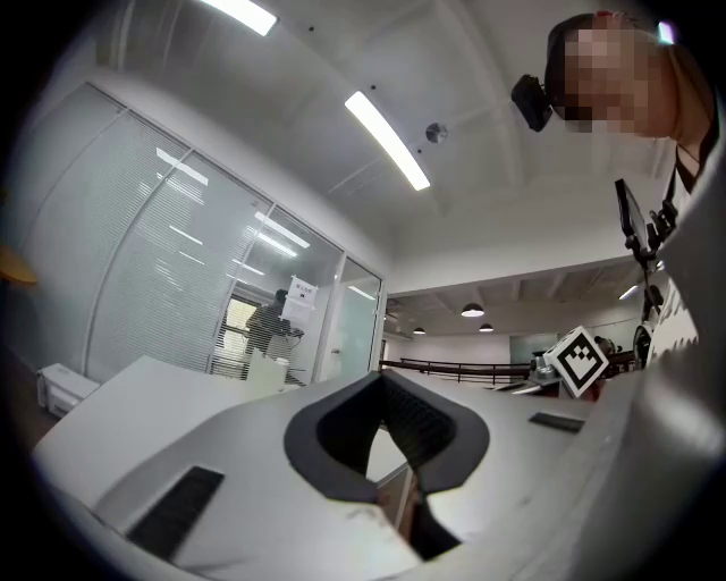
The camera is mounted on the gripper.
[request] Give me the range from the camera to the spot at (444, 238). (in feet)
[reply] 8.5 ft.
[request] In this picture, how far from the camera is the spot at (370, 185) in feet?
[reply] 8.0 ft.
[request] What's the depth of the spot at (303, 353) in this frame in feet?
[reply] 5.3 ft.
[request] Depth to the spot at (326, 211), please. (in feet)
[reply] 6.8 ft.
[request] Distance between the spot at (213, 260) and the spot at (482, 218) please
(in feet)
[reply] 10.8 ft.
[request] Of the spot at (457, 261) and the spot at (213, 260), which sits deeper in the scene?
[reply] The spot at (457, 261).
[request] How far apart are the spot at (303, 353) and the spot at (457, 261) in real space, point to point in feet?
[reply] 7.7 ft.
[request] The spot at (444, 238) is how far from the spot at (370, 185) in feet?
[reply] 4.7 ft.
